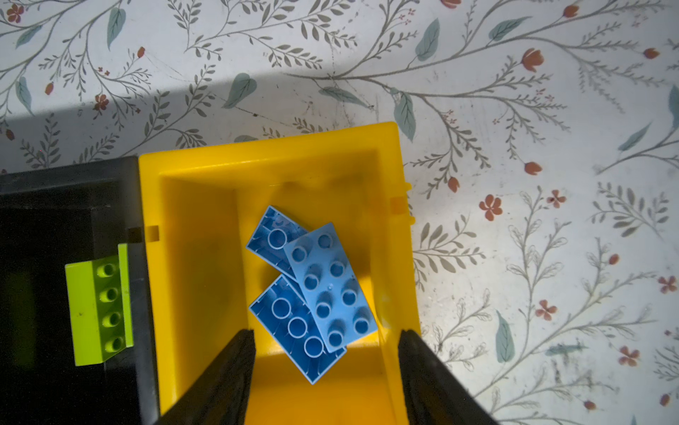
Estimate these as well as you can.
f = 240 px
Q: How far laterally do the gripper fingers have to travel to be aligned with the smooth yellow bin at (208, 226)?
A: Best guess: 7.4 centimeters left.
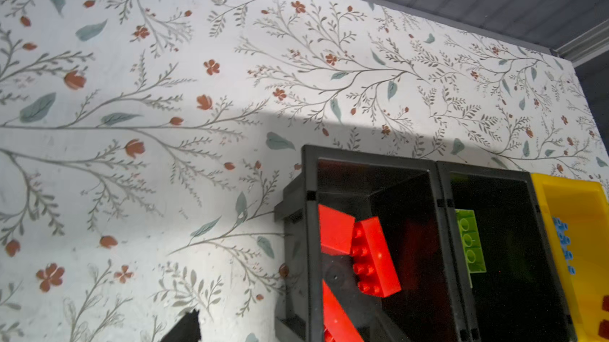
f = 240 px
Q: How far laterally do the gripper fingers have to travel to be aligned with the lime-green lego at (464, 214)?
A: Best guess: 20.5 centimeters right.
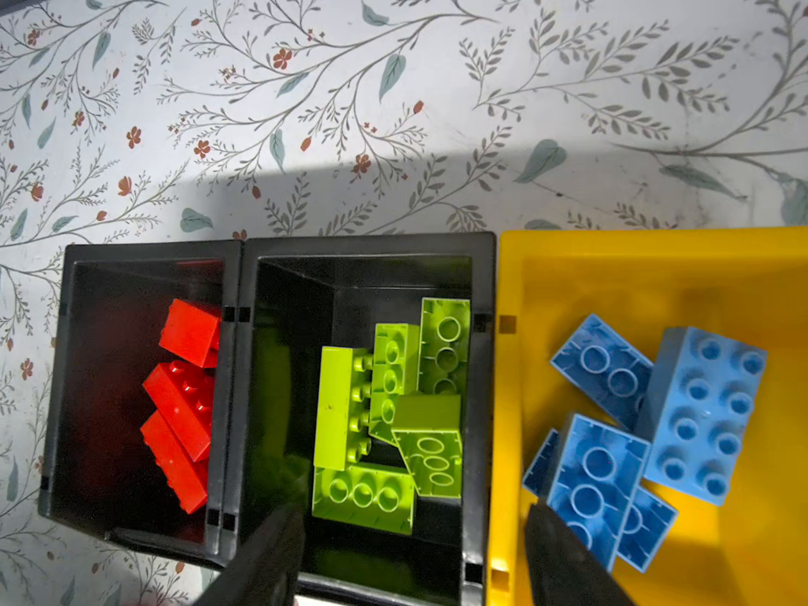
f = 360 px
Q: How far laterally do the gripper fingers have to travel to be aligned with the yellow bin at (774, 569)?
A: Best guess: 14.2 centimeters right.
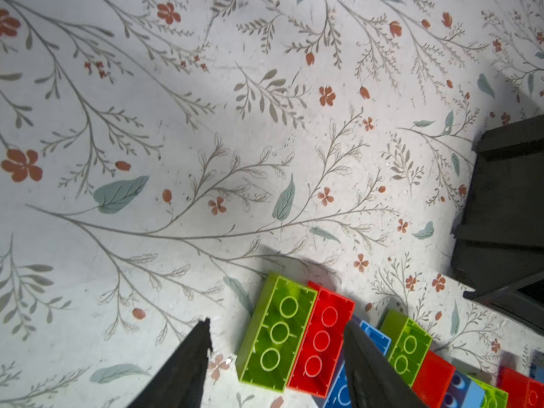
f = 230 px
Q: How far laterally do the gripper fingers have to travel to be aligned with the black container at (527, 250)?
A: Best guess: 18.9 centimeters right.
